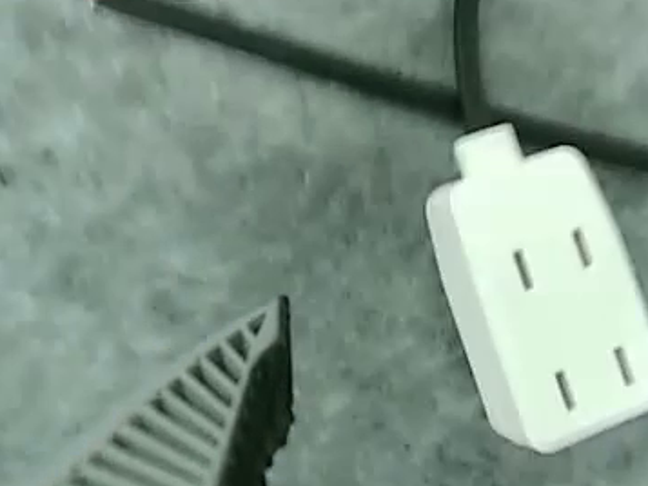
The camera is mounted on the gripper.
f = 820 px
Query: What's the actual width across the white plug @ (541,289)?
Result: 3.2 cm
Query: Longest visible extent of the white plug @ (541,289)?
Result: 5.6 cm
